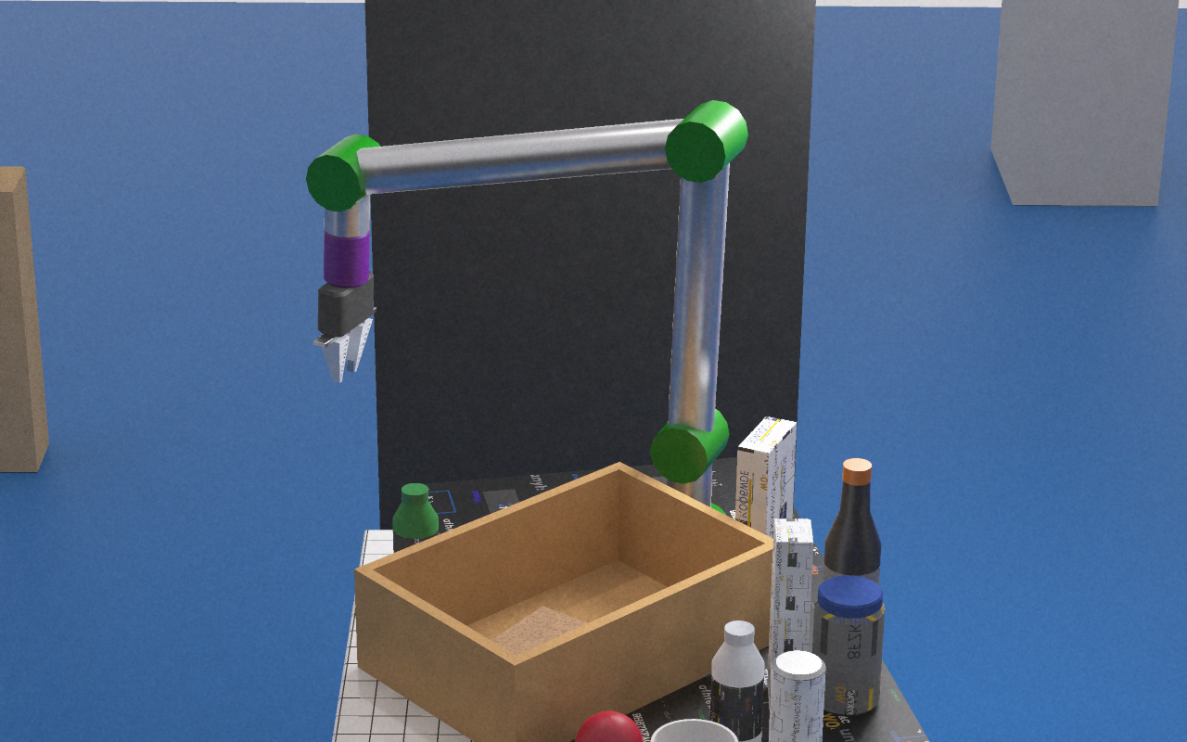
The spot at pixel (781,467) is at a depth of 3.0 m.
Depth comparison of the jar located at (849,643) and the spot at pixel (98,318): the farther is the spot at pixel (98,318).
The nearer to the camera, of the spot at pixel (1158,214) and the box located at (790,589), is the box located at (790,589).
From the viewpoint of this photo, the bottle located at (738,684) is 2.7 m away.
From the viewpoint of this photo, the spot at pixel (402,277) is 3.4 m away.
